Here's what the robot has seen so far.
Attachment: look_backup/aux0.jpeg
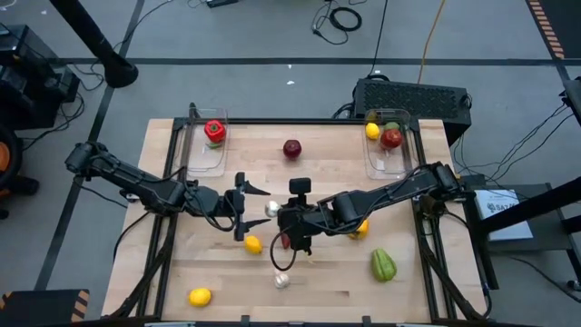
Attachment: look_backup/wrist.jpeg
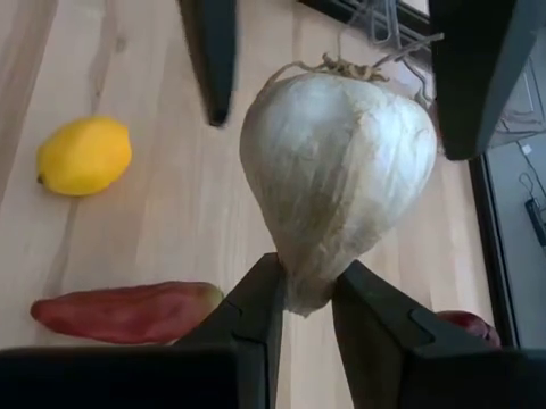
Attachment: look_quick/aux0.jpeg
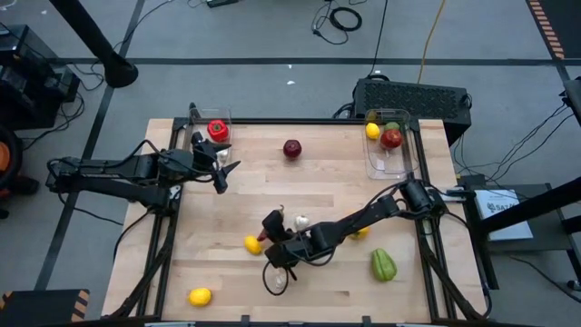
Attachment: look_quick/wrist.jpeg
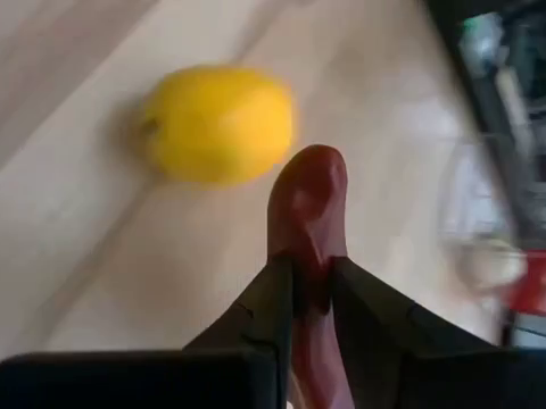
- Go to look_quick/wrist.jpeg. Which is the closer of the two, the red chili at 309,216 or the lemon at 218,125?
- The nearer one is the red chili.
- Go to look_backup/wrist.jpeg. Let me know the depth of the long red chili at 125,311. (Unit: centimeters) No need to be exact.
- 25 centimetres.
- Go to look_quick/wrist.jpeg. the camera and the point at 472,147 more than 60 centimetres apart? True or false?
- False
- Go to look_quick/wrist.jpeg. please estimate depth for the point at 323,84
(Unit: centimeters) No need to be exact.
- Depth: 24 centimetres.
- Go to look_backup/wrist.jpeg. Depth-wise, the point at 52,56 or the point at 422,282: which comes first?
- Should be the point at 52,56.
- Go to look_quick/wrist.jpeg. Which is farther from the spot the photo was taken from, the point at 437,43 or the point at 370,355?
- The point at 437,43 is further.
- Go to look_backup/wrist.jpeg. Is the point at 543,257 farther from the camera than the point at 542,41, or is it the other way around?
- The point at 542,41 is further.
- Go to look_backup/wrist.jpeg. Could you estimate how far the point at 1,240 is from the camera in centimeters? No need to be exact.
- 25 centimetres.
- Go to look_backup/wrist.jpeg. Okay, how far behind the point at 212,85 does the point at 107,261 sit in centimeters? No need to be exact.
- About 20 centimetres further away.
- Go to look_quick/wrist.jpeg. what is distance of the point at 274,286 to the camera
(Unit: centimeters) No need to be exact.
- Somewhere near 8 centimetres.
